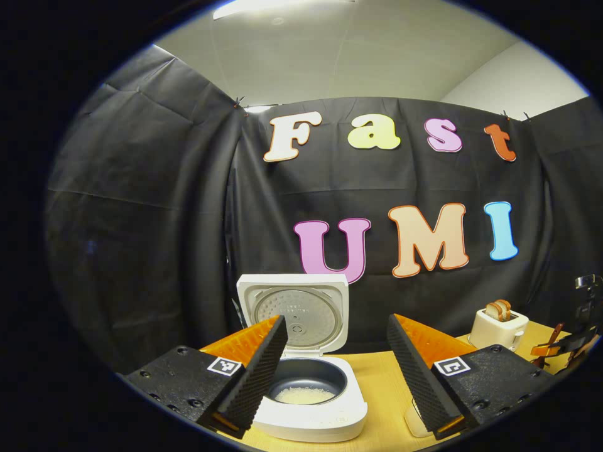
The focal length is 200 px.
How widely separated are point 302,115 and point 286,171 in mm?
363

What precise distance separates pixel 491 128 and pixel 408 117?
487 millimetres

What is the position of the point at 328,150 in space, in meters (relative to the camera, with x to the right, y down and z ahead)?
(0.107, -0.365, 0.801)

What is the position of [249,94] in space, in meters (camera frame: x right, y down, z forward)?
(-0.377, -0.920, 0.977)

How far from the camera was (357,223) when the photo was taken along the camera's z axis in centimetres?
71.7

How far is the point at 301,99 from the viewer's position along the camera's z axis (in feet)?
3.27

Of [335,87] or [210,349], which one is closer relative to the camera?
[210,349]

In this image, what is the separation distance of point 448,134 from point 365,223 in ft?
2.01

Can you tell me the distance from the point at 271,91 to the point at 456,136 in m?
1.09

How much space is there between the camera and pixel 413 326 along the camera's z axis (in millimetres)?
105

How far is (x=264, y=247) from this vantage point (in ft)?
2.70

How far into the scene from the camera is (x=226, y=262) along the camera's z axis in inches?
31.05

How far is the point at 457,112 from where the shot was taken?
0.62 meters

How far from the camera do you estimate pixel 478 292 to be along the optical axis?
0.53 metres

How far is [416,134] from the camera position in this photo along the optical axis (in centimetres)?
67.9

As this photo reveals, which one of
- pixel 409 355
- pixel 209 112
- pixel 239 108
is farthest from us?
pixel 239 108

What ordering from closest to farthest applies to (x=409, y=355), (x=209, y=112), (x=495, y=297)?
(x=409, y=355), (x=495, y=297), (x=209, y=112)

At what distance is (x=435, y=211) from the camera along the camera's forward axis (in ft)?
2.07

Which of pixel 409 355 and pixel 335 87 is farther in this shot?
pixel 335 87

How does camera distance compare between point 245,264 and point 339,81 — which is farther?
point 339,81

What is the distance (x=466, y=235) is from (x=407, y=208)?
28.2 centimetres

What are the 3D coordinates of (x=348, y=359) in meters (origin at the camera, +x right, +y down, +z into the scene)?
(0.133, 0.508, 0.520)

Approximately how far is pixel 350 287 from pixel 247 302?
16.92 inches
